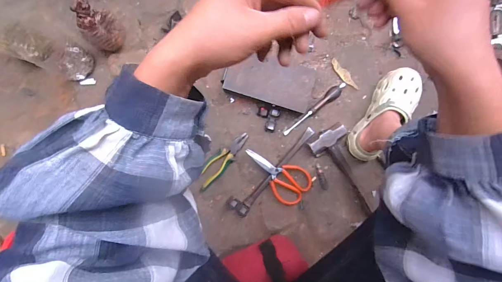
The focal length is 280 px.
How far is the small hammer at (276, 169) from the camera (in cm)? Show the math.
Edge pixels: (227, 204), (314, 131)
Actual span parallel to the image plane ≈ 30.9 cm
Span in the image = √((314 - 227)² + (204 - 131)²) = 114 px
Distance = focal length × actual span / span in the image = 280 × 30.9 / 114 = 75.9 cm
